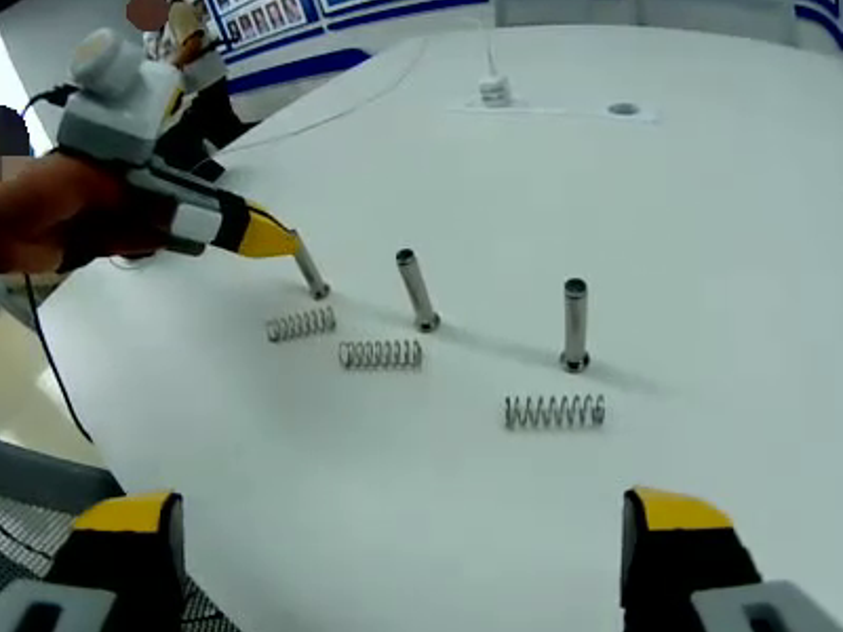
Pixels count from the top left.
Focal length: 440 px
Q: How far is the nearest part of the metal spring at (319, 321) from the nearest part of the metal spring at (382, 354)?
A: About 2.9 cm.
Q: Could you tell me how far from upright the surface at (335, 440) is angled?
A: About 90 deg.
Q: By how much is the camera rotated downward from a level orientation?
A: About 43 deg.
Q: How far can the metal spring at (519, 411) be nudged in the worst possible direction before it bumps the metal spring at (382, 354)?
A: About 6.2 cm.
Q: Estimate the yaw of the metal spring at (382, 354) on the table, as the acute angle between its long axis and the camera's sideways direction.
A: About 9 deg.
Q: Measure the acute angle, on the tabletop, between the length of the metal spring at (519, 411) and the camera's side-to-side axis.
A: About 10 deg.
